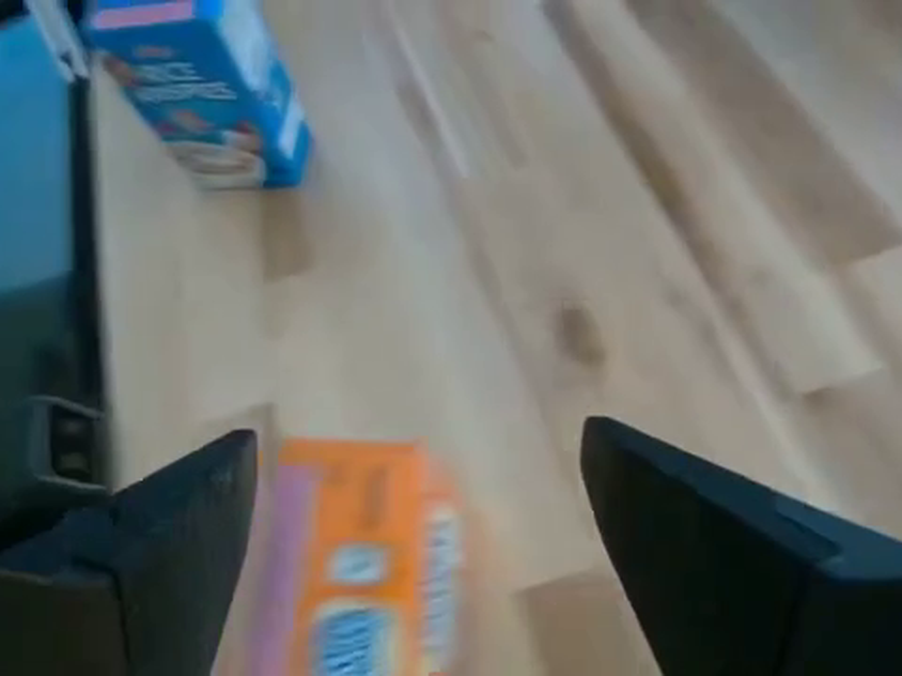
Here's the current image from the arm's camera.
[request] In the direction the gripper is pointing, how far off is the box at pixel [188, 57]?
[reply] About 0.221 m, forward only.
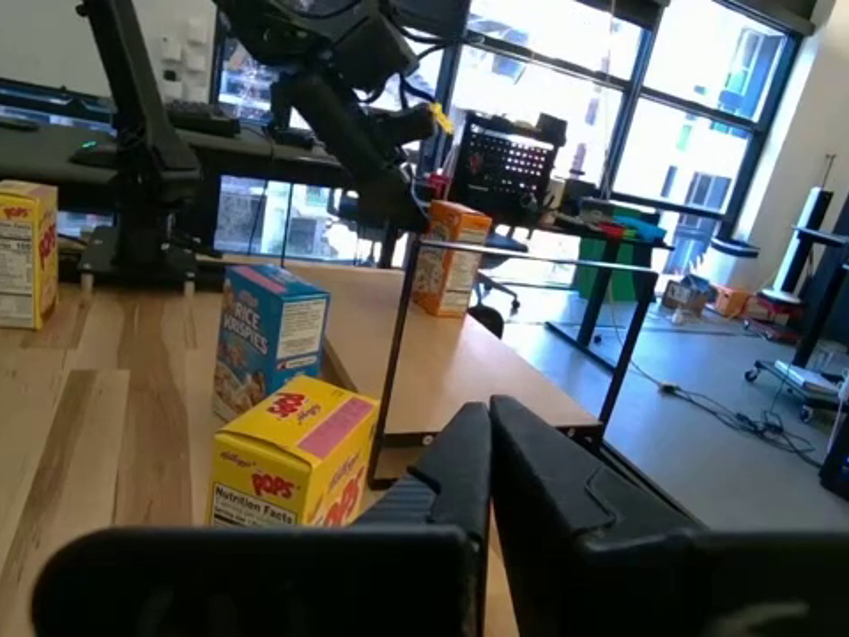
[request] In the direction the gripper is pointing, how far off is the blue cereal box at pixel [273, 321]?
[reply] About 0.273 m, forward only.
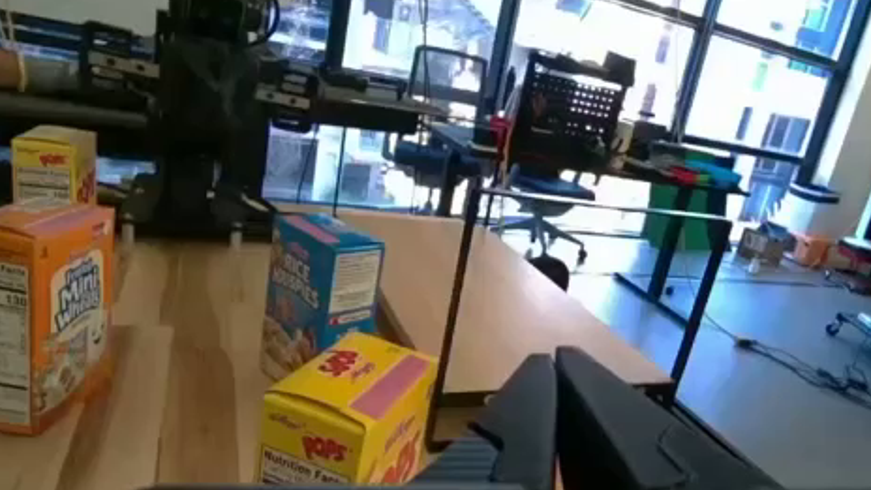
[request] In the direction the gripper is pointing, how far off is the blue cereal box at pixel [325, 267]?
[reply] About 0.272 m, forward only.
